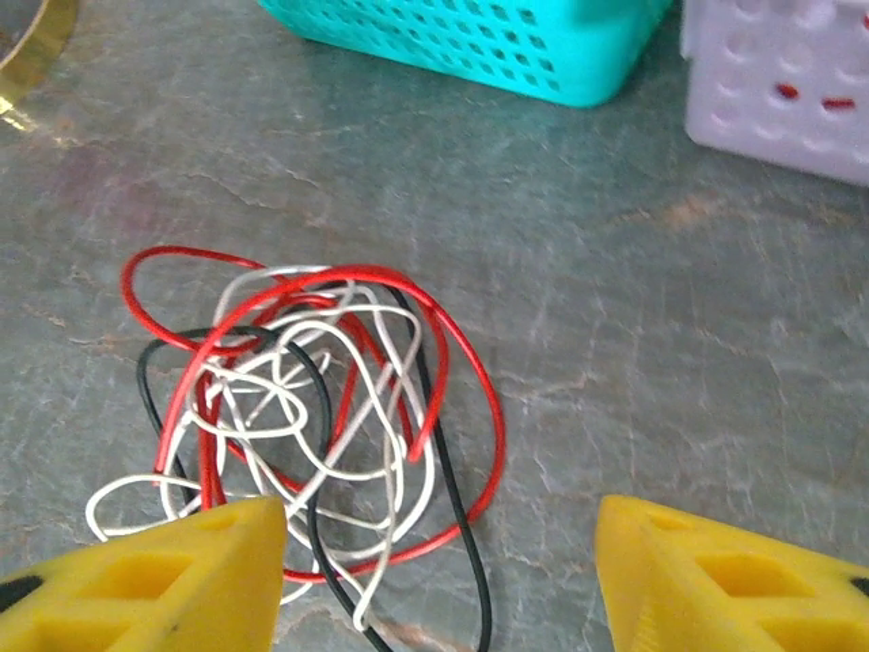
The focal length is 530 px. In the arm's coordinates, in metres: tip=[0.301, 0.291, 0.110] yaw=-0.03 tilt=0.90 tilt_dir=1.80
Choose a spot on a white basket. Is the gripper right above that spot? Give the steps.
White basket: at (780, 67)
Going straight down, the gripper lands at: (528, 535)
Offset right in the picture ≈ 0.089 m
Offset up in the picture ≈ 0.122 m
Picture right, in the arm's axes = (cos(yaw), sin(yaw)) = (cos(-0.03), sin(-0.03)) = (1.000, -0.030)
Picture up, in the arm's axes = (-sin(yaw), cos(yaw)) = (0.030, 1.000)
Move = offset right * picture right + offset up * picture up = 0.089 * (1.000, -0.030) + 0.122 * (0.030, 1.000) = (0.093, 0.119) m
Target = tip + move = (0.301, 0.291) + (0.093, 0.119) = (0.394, 0.410) m
Distance to move = sqrt(0.093^2 + 0.119^2) = 0.151 m
Lined up (within 0.02 m)? 0.151 >= 0.02, so no
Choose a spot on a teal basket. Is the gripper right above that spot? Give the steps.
Teal basket: at (568, 53)
Going straight down, the gripper lands at: (528, 535)
Offset right in the picture ≈ 0.032 m
Offset up in the picture ≈ 0.154 m
Picture right, in the arm's axes = (cos(yaw), sin(yaw)) = (cos(-0.03), sin(-0.03)) = (1.000, -0.030)
Picture up, in the arm's axes = (-sin(yaw), cos(yaw)) = (0.030, 1.000)
Move = offset right * picture right + offset up * picture up = 0.032 * (1.000, -0.030) + 0.154 * (0.030, 1.000) = (0.037, 0.153) m
Target = tip + move = (0.301, 0.291) + (0.037, 0.153) = (0.338, 0.444) m
Distance to move = sqrt(0.037^2 + 0.153^2) = 0.157 m
Lined up (within 0.02 m)? 0.157 >= 0.02, so no
